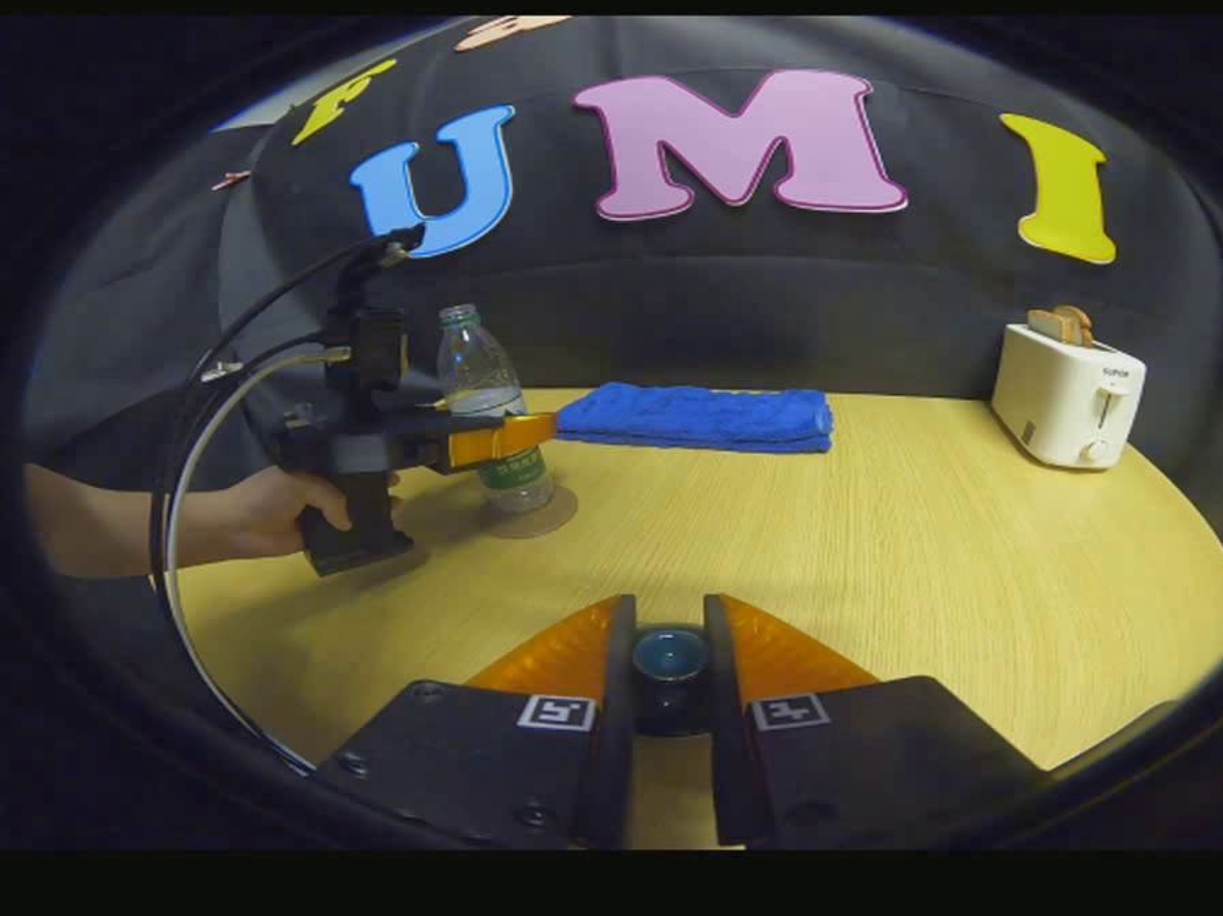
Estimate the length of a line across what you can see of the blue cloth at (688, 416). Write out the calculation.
True size ~ 36.1 cm
Opposite edges: (558, 412), (832, 422)
Apparent size = sqrt((832 - 558)**2 + (422 - 412)**2) = 274 px
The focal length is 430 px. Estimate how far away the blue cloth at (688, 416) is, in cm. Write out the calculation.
Distance from the camera = focal length * true size / apparent size = 430 * 36.1 / 274 = 56.7 cm
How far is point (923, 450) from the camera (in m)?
0.459
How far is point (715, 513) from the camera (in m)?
0.392
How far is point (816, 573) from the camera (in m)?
0.304
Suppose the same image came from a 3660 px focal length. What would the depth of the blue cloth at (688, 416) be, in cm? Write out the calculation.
Distance from the camera = focal length * true size / apparent size = 3660 * 36.1 / 274 = 482.2 cm
